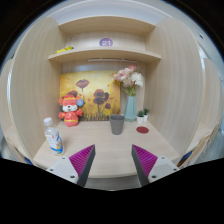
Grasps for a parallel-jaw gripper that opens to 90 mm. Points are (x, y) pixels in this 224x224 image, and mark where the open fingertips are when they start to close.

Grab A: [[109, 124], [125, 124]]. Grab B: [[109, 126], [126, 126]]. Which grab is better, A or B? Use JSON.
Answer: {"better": "A", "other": "slips"}

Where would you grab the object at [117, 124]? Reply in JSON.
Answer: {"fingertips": [[108, 123], [124, 124]]}

